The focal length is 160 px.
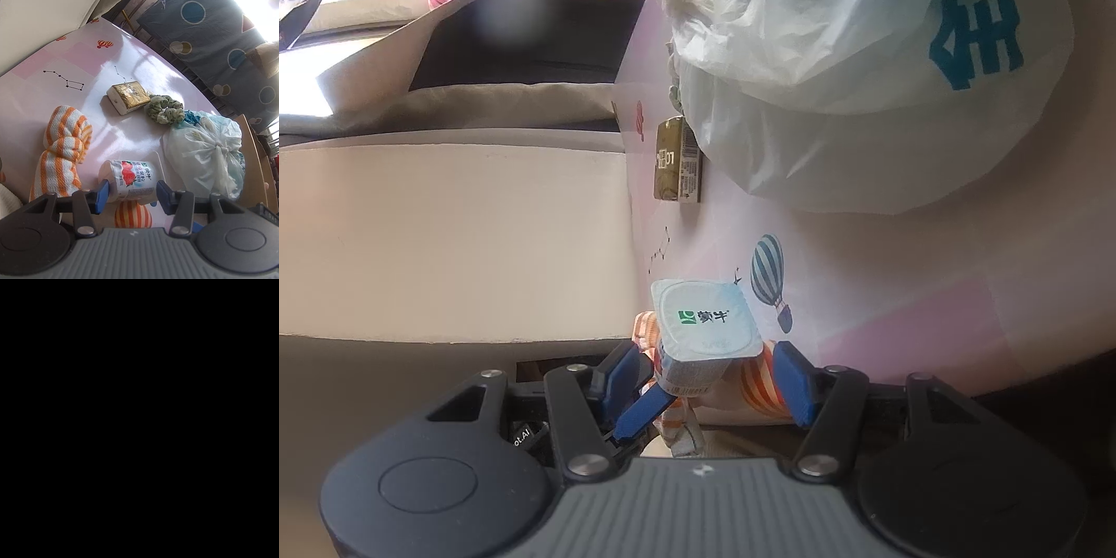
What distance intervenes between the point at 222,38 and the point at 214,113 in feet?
3.201

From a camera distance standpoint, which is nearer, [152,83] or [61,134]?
[61,134]

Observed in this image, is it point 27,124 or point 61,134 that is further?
point 27,124

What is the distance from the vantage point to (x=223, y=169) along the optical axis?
25.7 cm

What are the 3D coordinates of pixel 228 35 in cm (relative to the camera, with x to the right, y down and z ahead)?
(76.4, -88.9, 99.3)

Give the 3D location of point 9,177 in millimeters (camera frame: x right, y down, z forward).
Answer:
(-146, 42, 132)

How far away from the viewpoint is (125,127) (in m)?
0.273

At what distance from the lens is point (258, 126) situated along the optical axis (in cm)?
147.9

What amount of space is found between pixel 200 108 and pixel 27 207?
540 mm

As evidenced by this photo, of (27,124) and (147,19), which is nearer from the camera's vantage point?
(27,124)

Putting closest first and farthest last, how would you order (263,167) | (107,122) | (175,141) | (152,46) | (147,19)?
(107,122), (175,141), (263,167), (147,19), (152,46)

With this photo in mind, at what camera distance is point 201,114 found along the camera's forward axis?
0.379 m

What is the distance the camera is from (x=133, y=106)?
27.5cm

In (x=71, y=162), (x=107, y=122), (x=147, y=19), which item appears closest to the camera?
(x=71, y=162)

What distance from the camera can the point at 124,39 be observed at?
0.429 m

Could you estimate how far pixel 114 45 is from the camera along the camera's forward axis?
0.381 meters

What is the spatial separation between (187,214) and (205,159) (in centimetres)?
22.0

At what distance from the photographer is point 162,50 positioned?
1.347m

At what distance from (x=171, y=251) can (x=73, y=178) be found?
11.5 cm

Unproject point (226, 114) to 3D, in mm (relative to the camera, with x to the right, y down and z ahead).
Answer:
(985, -291, 1599)

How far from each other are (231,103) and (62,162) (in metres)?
1.703

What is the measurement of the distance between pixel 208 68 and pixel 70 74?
1385 millimetres

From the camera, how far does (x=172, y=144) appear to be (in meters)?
0.288
